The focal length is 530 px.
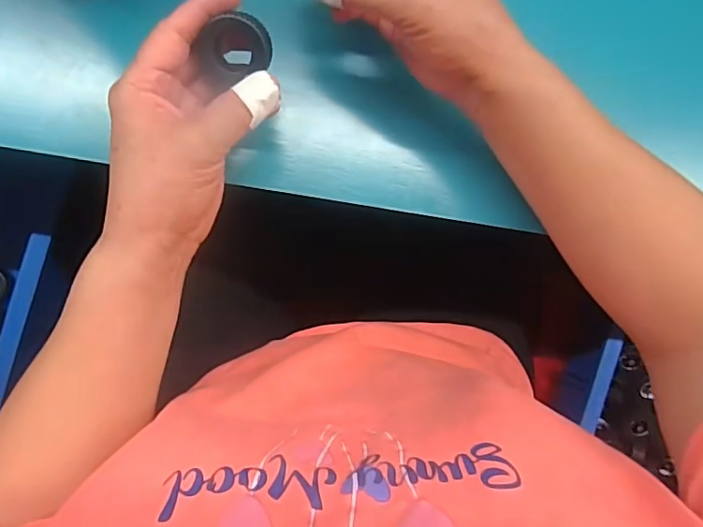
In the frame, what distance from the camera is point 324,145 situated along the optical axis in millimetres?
351

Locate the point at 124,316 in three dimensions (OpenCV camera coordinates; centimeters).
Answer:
(-11.6, 2.7, 26.7)

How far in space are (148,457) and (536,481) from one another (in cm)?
17.0

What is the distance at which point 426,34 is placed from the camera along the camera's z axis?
271 millimetres

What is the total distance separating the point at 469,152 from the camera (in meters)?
0.36

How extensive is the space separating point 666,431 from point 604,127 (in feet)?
0.57

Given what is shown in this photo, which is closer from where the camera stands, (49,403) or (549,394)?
(49,403)

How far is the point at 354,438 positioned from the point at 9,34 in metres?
0.33

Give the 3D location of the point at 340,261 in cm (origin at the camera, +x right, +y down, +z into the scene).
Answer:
(-1.3, -0.3, 57.9)

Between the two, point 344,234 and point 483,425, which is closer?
point 483,425

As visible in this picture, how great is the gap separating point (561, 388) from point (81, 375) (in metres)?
0.54

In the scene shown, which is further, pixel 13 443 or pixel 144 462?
pixel 13 443

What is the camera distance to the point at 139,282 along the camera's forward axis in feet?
0.87

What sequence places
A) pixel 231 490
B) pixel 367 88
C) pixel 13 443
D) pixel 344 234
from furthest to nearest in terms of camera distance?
pixel 344 234, pixel 367 88, pixel 13 443, pixel 231 490

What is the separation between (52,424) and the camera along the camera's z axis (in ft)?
0.87

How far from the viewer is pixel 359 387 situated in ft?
1.09

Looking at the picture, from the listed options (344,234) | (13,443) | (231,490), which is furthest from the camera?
(344,234)

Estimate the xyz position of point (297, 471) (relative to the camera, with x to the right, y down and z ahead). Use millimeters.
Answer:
(-24, 89, 232)

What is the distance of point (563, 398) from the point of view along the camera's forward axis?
646mm

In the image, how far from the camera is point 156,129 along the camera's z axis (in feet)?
0.82

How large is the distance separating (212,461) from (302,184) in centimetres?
18.1

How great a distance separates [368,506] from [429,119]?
25.7 centimetres

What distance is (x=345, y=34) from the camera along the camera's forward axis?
14.85 inches
